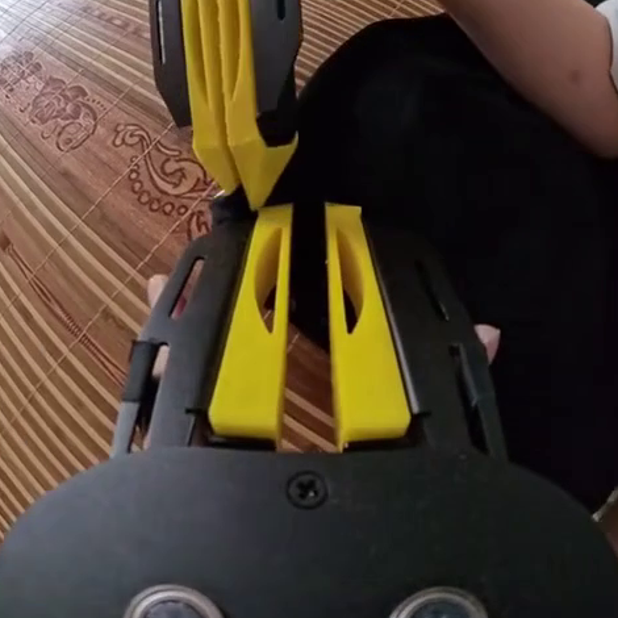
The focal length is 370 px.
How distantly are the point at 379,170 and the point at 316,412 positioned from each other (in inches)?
8.10

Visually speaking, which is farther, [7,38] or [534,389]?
[7,38]

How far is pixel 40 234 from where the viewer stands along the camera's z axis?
31.7 cm

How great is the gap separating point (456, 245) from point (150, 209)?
0.28 meters

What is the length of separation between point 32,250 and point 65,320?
0.290ft

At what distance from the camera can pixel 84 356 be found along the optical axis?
299 millimetres

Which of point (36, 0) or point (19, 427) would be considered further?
point (36, 0)

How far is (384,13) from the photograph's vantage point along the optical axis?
0.36 metres

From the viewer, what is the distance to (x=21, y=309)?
30.4cm

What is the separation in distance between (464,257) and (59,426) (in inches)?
14.91

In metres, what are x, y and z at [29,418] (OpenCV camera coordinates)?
(-0.252, 0.118, 0.286)

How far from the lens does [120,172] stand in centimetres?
33.0

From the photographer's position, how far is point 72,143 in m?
0.34

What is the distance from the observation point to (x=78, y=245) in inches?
12.44

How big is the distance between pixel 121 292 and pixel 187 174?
12.9 cm

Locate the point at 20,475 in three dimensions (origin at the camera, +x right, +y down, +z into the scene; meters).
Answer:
(-0.260, 0.175, 0.274)

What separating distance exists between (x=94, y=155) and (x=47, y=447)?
0.30m

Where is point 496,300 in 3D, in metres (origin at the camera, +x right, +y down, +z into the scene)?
(0.153, -0.001, 0.286)

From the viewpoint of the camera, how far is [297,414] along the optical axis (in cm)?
29.4

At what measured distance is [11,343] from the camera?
297 mm
